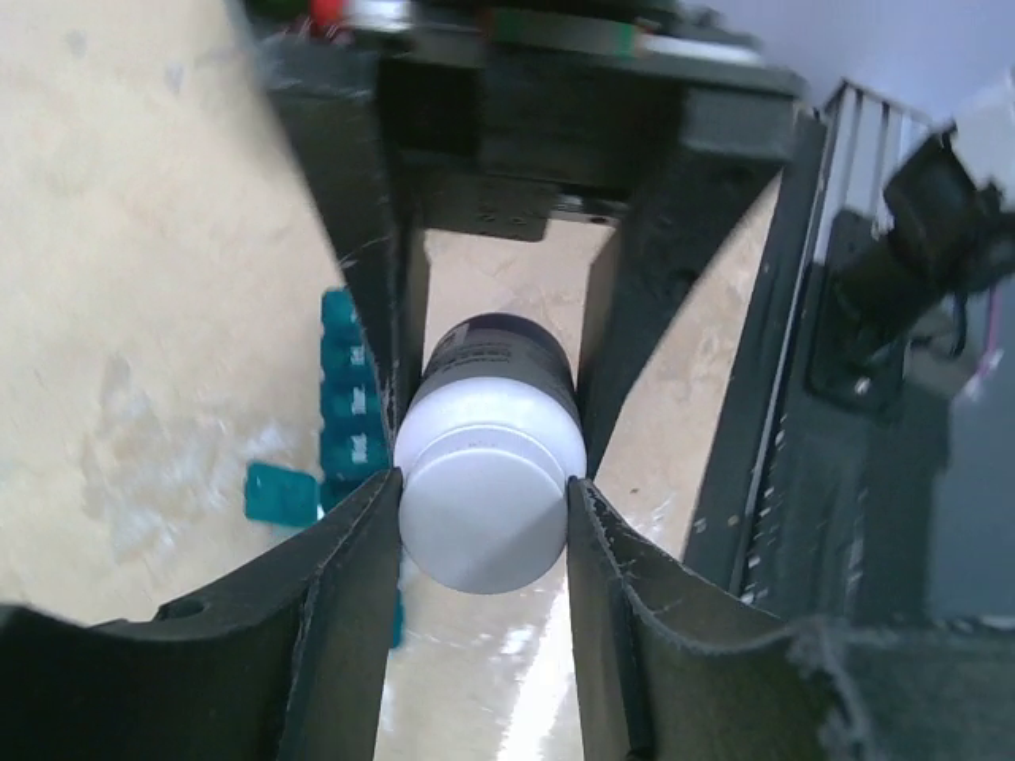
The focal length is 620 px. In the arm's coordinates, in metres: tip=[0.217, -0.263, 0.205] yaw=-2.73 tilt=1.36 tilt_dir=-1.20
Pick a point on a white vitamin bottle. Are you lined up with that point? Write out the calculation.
White vitamin bottle: pixel (487, 444)
Where the gripper would land if it went straight down: (483, 487)
Gap right in the picture ≈ -0.001 m
Gap up in the picture ≈ 0.003 m
Picture right, in the arm's axes = (cos(yaw), sin(yaw)) = (cos(-2.73), sin(-2.73)) = (-0.916, -0.400)
Picture up, in the arm's axes = (-sin(yaw), cos(yaw)) = (0.400, -0.916)
Move = gap right * picture right + gap up * picture up = -0.001 * (-0.916, -0.400) + 0.003 * (0.400, -0.916) = (0.002, -0.002) m
Goal = tip + move = (0.217, -0.263) + (0.002, -0.002) = (0.219, -0.265) m
Distance to move = sqrt(0.002^2 + (-0.002)^2) = 0.003 m
Lined up (within 0.02 m)? 0.003 < 0.02, so yes
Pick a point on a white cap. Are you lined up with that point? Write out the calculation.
White cap: pixel (484, 508)
Where the gripper would land if it went straight down: (483, 487)
Gap right in the picture ≈ 0.000 m
Gap up in the picture ≈ -0.009 m
Picture right, in the arm's axes = (cos(yaw), sin(yaw)) = (cos(-2.73), sin(-2.73)) = (-0.916, -0.400)
Picture up, in the arm's axes = (-sin(yaw), cos(yaw)) = (0.400, -0.916)
Move = gap right * picture right + gap up * picture up = 0.000 * (-0.916, -0.400) + (-0.009) * (0.400, -0.916) = (-0.004, 0.008) m
Goal = tip + move = (0.217, -0.263) + (-0.004, 0.008) = (0.213, -0.255) m
Distance to move = sqrt((-0.004)^2 + 0.008^2) = 0.009 m
Lined up (within 0.02 m)? 0.009 < 0.02, so yes
